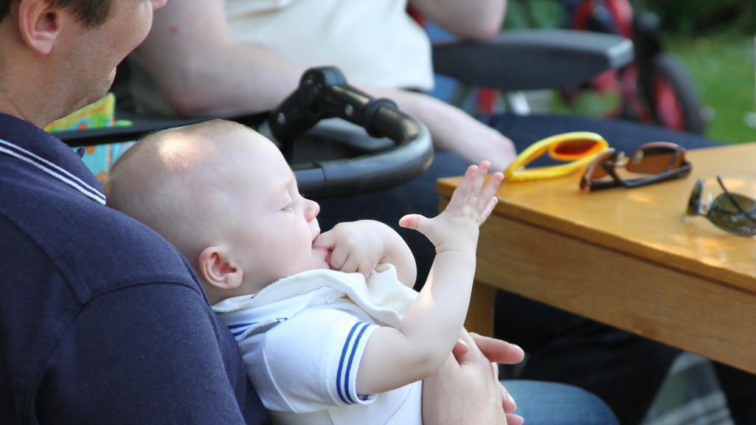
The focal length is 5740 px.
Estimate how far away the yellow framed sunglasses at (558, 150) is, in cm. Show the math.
Edge pixels: (504, 171), (608, 146)
True size ≈ 7.4 cm
Size in the image = √((608 − 504)² + (171 − 146)²) = 107 px
Depth = focal length × true size / size in the image = 5740 × 7.4 / 107 = 397.0 cm
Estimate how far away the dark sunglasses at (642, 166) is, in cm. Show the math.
Edge pixels: (579, 183), (692, 167)
True size ≈ 7.8 cm
Size in the image = √((692 − 579)² + (183 − 167)²) = 114 px
Depth = focal length × true size / size in the image = 5740 × 7.8 / 114 = 392.7 cm
